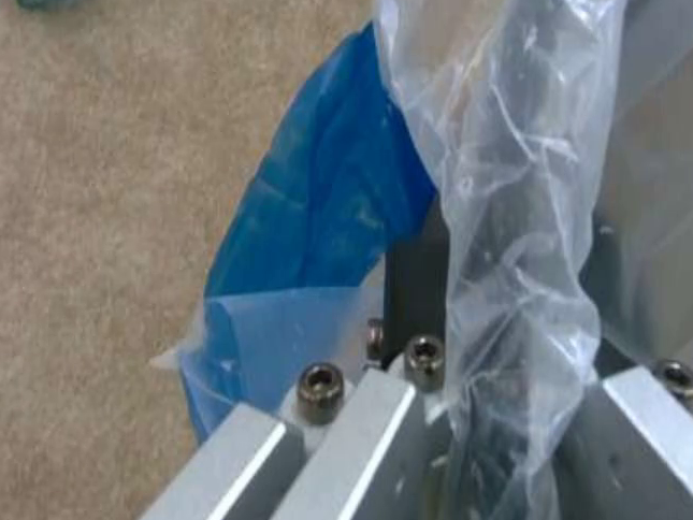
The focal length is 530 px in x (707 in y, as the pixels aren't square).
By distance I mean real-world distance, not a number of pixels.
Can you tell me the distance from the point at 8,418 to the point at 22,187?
6.08 inches

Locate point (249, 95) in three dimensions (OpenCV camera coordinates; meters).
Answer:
(-0.094, -0.123, 0.532)

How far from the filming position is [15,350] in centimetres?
44.8

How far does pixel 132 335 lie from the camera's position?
456mm

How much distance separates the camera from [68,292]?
1.527 feet

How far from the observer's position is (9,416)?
1.419 ft

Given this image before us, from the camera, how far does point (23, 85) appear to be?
52.6 cm

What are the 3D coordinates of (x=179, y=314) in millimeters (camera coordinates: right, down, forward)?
(-138, 34, 463)

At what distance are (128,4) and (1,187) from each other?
0.593 ft

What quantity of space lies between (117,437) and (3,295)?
13.6 cm

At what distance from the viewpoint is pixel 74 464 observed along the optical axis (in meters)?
0.42

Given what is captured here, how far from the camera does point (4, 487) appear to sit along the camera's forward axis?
416mm

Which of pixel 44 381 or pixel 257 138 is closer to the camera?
pixel 44 381

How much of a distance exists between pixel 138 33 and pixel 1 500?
1.092ft

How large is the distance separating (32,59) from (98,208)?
0.15 m

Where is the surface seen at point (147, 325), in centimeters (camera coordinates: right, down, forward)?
(-16.3, 4.0, 45.9)

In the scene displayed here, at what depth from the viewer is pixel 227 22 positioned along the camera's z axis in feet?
1.83

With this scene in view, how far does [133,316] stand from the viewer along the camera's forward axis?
0.46m

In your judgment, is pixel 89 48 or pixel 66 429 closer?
pixel 66 429

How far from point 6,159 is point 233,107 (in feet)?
0.65
